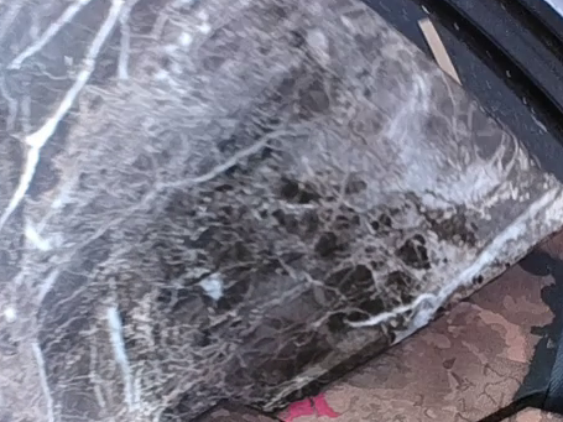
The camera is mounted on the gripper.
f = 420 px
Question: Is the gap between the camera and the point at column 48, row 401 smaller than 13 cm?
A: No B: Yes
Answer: A

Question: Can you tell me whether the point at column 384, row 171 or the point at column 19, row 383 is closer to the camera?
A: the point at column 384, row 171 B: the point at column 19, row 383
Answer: A

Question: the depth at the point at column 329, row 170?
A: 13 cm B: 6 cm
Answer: A

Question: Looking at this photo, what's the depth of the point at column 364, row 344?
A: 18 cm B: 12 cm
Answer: B

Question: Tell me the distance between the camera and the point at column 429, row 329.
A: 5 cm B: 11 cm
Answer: B

